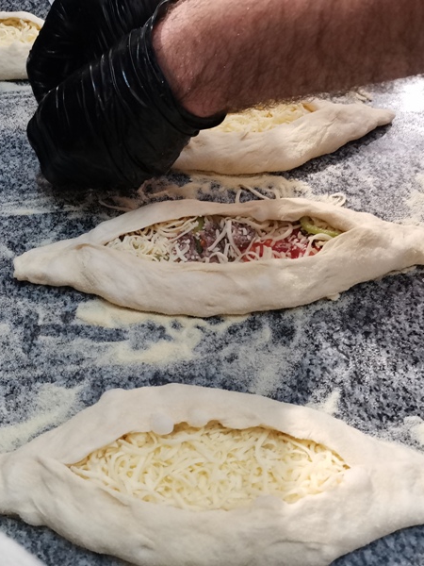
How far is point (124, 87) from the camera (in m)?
0.379
